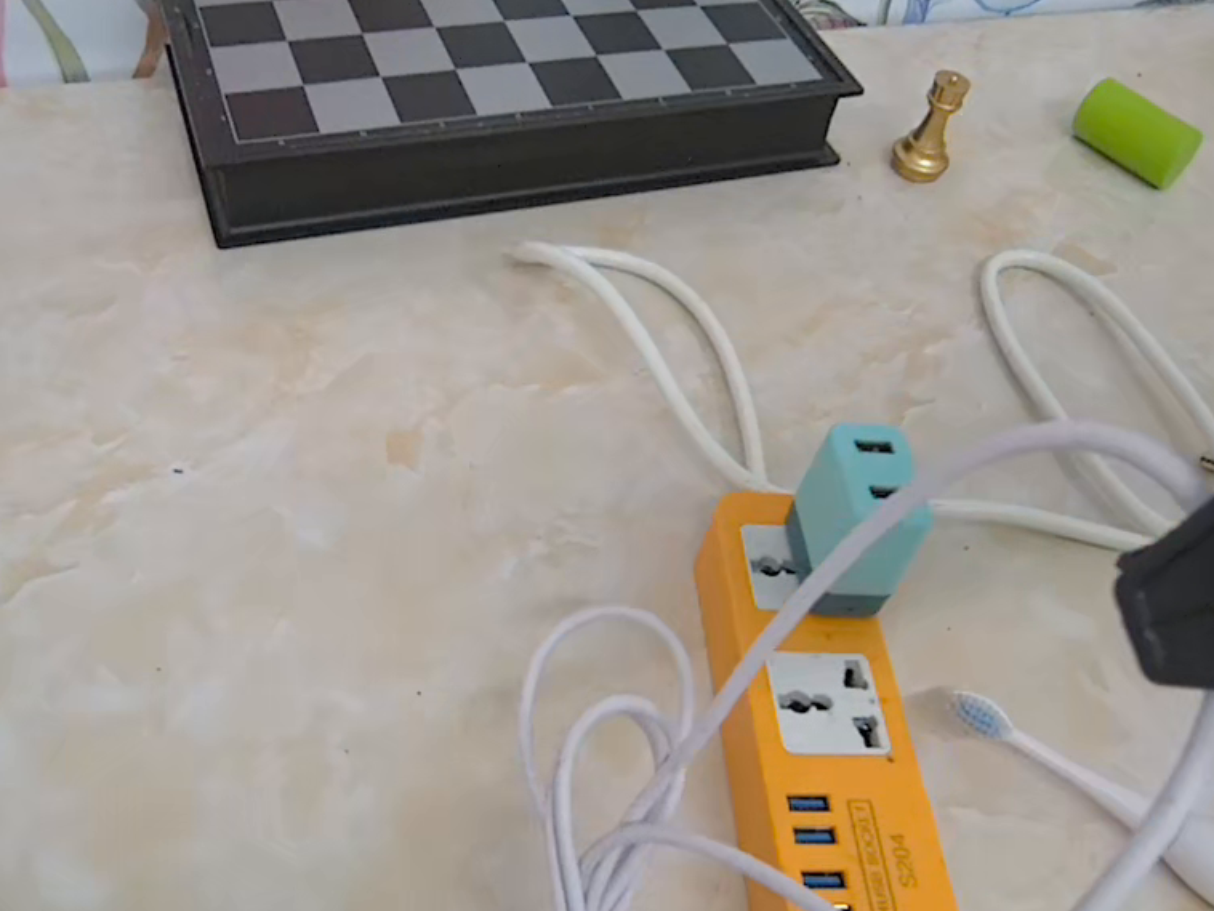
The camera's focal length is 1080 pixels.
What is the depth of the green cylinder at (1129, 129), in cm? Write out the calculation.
Actual span ~ 6.1 cm
Endpoints: (1083, 101), (1187, 165)
Span in the image = sqrt((1187 - 1083)**2 + (165 - 101)**2) = 122 px
Depth = focal length * actual span / span in the image = 1080 * 6.1 / 122 = 54.0 cm
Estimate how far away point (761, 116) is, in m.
0.52
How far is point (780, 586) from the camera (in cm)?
35.4
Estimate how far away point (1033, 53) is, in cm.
64.5
